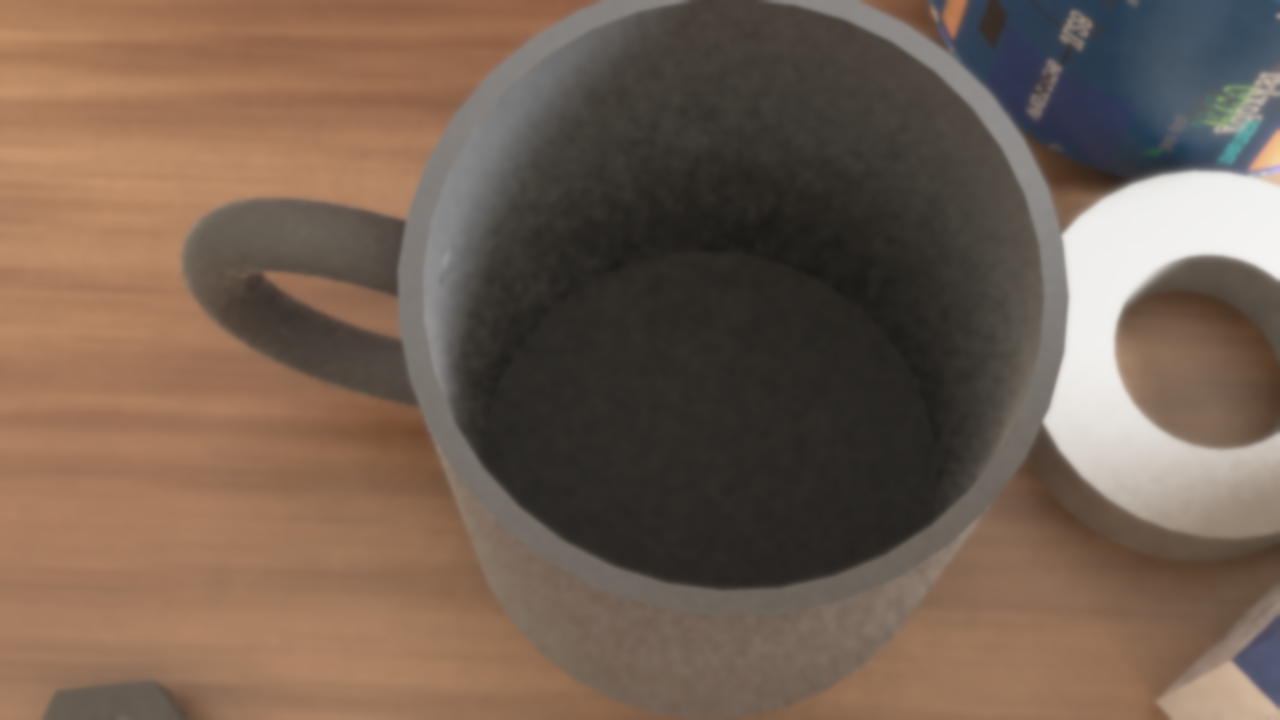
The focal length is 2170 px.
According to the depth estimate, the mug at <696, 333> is 357mm from the camera.
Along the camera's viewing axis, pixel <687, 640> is 267mm out.
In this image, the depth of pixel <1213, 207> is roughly 347mm.
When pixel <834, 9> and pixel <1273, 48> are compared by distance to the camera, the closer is pixel <834, 9>.
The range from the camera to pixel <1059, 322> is 256mm.
